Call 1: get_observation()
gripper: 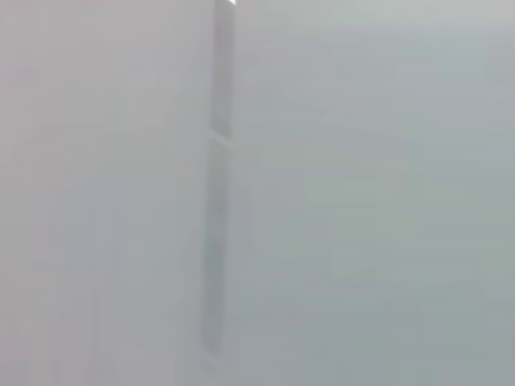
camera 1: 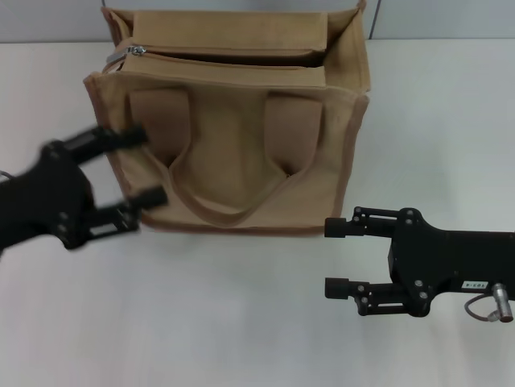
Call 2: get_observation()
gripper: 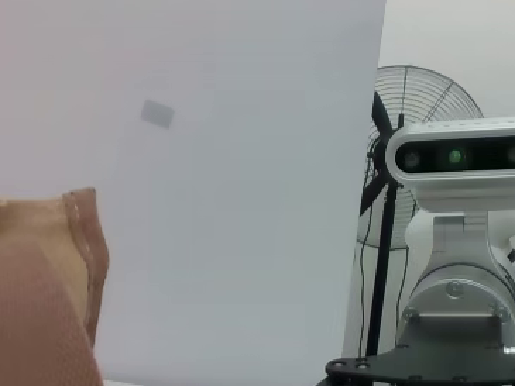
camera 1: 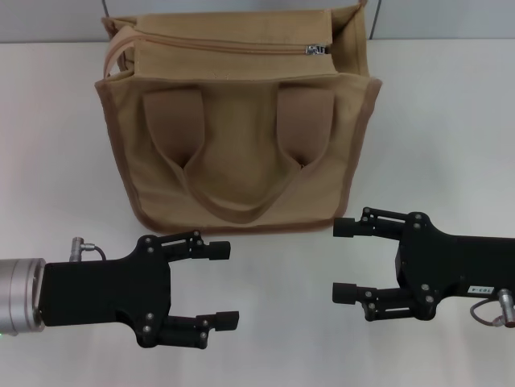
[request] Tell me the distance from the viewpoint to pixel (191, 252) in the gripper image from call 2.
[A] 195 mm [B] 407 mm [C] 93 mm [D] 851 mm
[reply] D
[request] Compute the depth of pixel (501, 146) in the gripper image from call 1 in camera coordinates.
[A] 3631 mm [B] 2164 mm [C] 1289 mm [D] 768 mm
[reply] D
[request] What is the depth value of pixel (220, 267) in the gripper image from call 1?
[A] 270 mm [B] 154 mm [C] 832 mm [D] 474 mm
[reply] C
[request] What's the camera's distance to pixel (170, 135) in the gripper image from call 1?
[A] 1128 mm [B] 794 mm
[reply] B
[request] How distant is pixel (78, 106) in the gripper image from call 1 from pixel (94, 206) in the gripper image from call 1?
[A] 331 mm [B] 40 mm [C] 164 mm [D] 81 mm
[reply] D
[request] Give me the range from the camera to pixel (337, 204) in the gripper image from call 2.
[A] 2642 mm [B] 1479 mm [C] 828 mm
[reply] C
